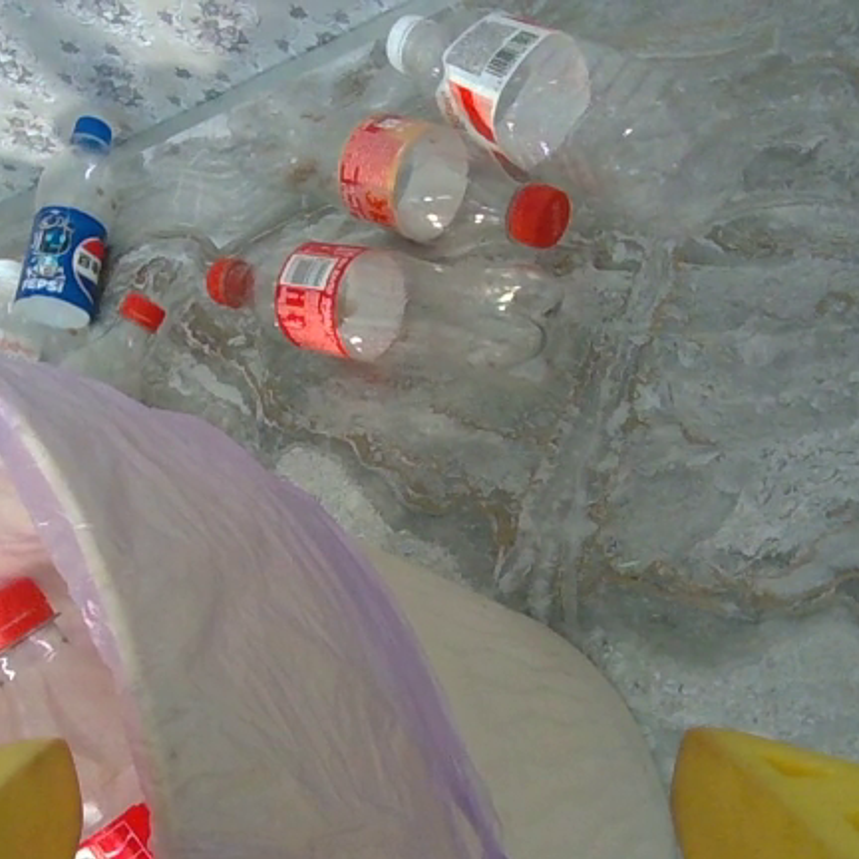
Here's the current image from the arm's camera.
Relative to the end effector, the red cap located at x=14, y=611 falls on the left.
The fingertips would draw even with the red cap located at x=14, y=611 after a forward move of 15.3 cm.
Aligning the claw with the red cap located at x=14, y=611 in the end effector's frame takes 12.2 cm to the left and 8.3 cm down.
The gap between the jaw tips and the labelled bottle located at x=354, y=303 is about 35.4 cm.
